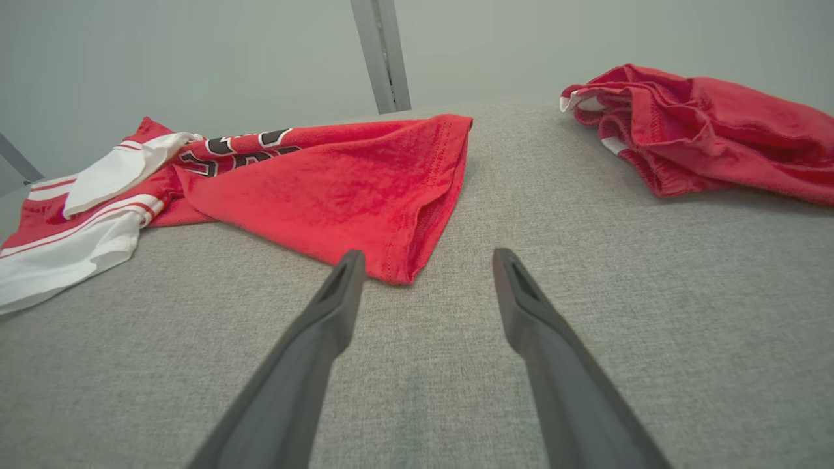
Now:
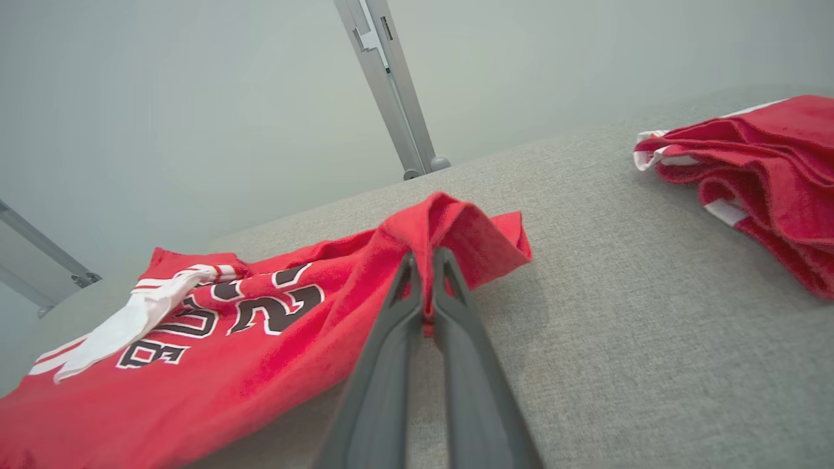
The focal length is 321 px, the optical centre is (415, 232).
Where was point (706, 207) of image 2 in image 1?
[602, 141]
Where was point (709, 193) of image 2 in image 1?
[606, 130]
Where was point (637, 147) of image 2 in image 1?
[563, 93]
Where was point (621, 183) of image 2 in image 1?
[548, 124]
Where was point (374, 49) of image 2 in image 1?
out of view
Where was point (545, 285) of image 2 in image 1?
[467, 179]
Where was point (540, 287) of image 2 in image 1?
[463, 180]
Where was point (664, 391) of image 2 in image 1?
[531, 240]
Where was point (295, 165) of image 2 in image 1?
[275, 96]
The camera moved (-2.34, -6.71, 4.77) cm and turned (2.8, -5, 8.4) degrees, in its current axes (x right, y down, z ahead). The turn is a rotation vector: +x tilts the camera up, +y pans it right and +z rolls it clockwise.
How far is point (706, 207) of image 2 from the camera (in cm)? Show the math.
Same point in image 1: (602, 141)
Lens distortion: too large to triangulate
Estimated depth ≈ 19.4 cm
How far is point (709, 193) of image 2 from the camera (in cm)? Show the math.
Same point in image 1: (606, 130)
Lens distortion: too large to triangulate
Estimated depth ≈ 19.4 cm
